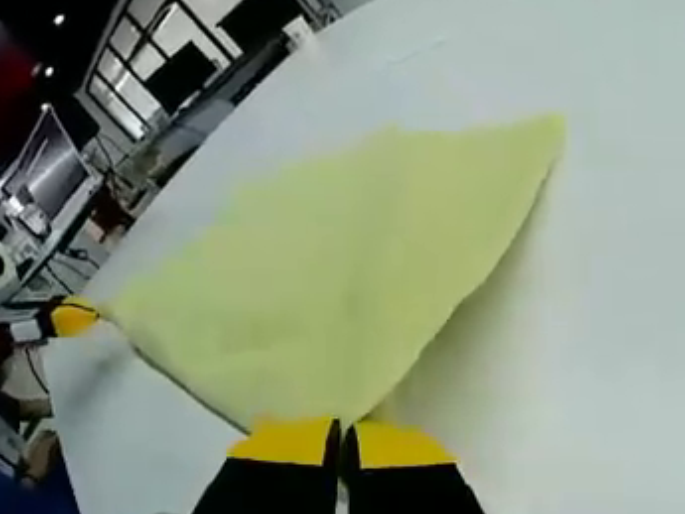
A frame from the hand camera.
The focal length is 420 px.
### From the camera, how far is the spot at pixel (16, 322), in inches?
12.6 inches

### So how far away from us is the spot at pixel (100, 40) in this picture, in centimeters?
422.1 centimeters

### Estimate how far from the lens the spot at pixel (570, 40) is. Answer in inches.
10.2 inches

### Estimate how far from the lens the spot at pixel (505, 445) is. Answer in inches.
4.9 inches

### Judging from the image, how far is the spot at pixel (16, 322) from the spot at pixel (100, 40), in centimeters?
558.4 centimeters

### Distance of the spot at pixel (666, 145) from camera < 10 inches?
yes

